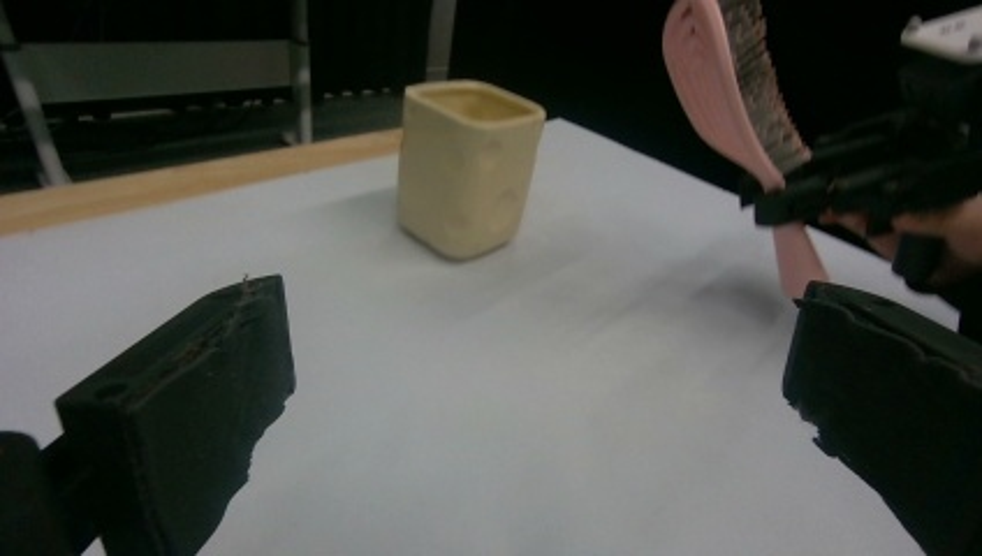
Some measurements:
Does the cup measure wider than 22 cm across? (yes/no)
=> No
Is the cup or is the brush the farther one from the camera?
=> The cup
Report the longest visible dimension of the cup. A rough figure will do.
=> 14 cm
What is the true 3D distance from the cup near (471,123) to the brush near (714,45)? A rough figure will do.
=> 14 cm
